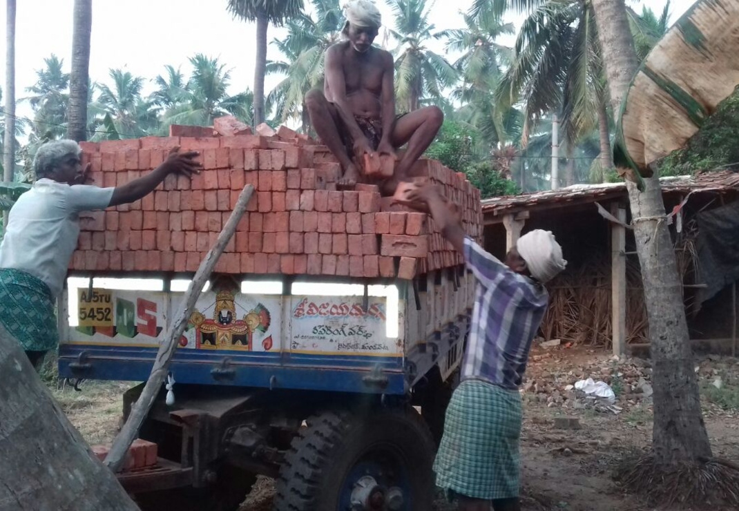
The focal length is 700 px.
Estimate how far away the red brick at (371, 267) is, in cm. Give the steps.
Edges: (371, 255), (371, 277)
Physical size ≈ 10.4 cm
Apparent size = 277 − 255 = 22 px
Distance = focal length × physical size ÷ apparent size = 700 × 10.4 ÷ 22 = 330.9 cm
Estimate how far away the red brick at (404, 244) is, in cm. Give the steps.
Edges: (380, 245), (428, 246)
Physical size ≈ 22.0 cm
Apparent size = √((428 − 380)² + (246 − 245)²) = 48 px
Distance = focal length × physical size ÷ apparent size = 700 × 22.0 ÷ 48 = 320.8 cm
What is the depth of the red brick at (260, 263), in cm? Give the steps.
Edges: (261, 252), (260, 273)
Physical size ≈ 10.1 cm
Apparent size = √((261 − 260)² + (273 − 252)²) = 21 px
Distance = focal length × physical size ÷ apparent size = 700 × 10.1 ÷ 21 = 336.7 cm
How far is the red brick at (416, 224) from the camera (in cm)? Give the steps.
Edges: (416, 212), (416, 235)
Physical size ≈ 10.7 cm
Apparent size = 235 − 212 = 23 px
Distance = focal length × physical size ÷ apparent size = 700 × 10.7 ÷ 23 = 325.7 cm
